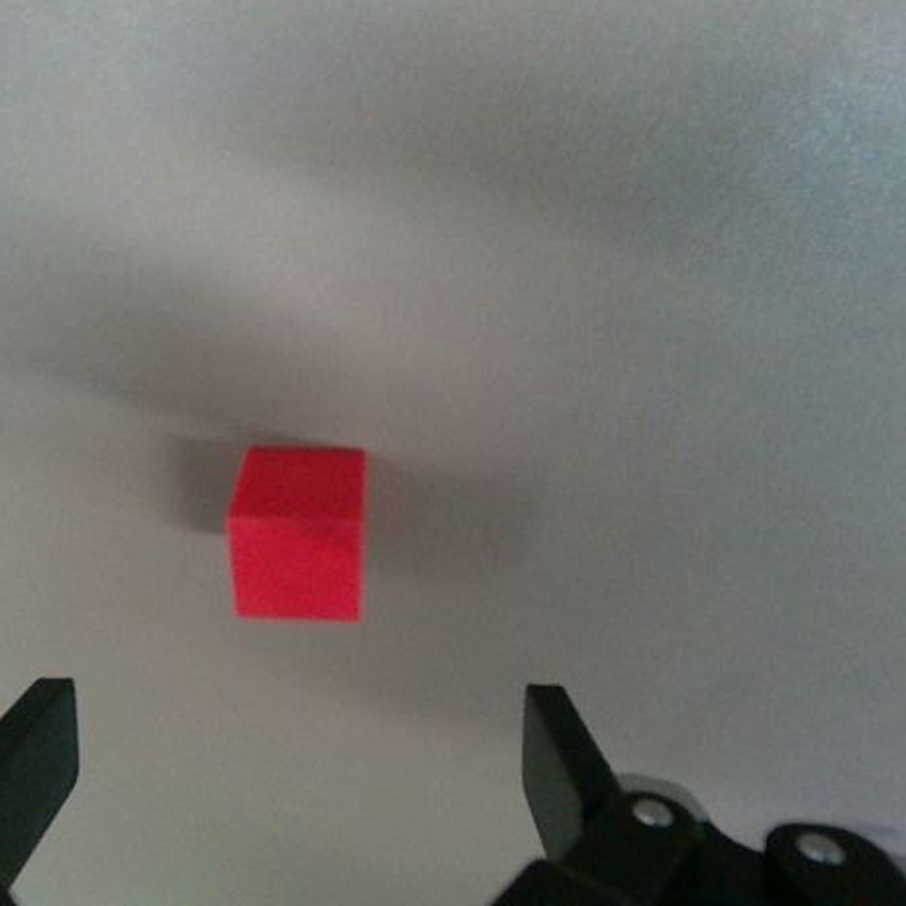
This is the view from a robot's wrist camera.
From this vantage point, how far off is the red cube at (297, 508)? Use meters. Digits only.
0.182
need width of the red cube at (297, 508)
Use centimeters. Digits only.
3.2
